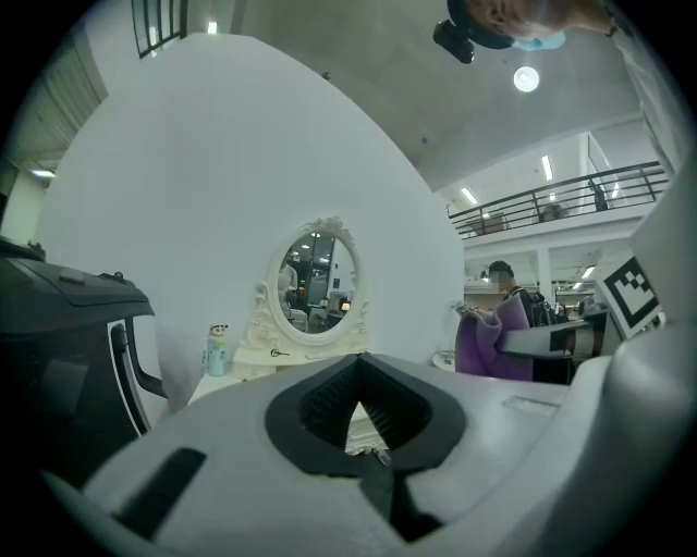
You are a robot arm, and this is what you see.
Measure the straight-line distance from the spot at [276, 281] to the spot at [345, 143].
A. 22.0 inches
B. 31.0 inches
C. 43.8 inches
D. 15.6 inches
C. 43.8 inches
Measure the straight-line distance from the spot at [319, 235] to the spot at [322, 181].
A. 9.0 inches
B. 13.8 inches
B. 13.8 inches
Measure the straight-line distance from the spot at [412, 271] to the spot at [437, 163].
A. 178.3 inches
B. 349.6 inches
A. 178.3 inches
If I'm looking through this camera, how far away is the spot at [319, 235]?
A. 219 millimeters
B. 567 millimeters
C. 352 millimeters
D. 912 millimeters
D. 912 millimeters
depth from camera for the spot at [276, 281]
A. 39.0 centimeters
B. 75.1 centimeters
B. 75.1 centimeters
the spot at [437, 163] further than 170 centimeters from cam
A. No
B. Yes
B. Yes
